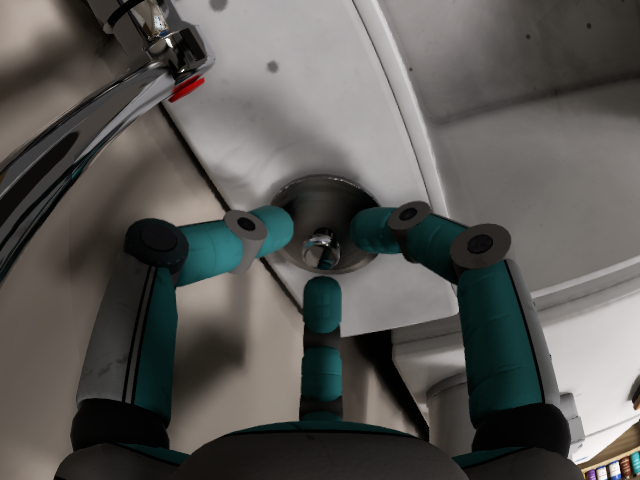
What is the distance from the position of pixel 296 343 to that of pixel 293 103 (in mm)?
172

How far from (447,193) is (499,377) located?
9.97 inches

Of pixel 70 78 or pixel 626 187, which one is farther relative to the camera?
pixel 626 187

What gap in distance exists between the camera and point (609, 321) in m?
0.215

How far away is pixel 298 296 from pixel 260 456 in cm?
19.6

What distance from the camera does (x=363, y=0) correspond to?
0.340 ft

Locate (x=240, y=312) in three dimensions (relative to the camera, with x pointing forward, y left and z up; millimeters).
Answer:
(186, 48, -44)

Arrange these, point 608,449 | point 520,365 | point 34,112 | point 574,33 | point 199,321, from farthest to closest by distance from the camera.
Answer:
point 608,449 → point 574,33 → point 199,321 → point 34,112 → point 520,365

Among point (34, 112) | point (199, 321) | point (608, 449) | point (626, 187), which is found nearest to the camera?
point (34, 112)

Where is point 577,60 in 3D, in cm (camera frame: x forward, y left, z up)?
(30.8, -37.9, 26.4)

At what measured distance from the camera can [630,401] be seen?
0.349 metres

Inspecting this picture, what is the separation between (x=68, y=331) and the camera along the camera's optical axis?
0.087m

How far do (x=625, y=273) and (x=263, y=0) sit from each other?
363 mm

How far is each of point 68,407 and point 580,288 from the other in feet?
1.211

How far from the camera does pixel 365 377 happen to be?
354 millimetres

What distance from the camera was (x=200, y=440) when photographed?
12.5 cm

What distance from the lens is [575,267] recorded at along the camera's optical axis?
18.3 cm

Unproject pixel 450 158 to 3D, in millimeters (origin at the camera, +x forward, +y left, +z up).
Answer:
(349, -155, 97)

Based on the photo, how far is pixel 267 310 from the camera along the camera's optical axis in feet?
0.697

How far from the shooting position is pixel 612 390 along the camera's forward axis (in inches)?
12.29

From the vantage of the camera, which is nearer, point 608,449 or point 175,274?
point 175,274

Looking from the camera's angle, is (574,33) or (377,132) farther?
(574,33)

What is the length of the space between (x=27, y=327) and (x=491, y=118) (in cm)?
49.5
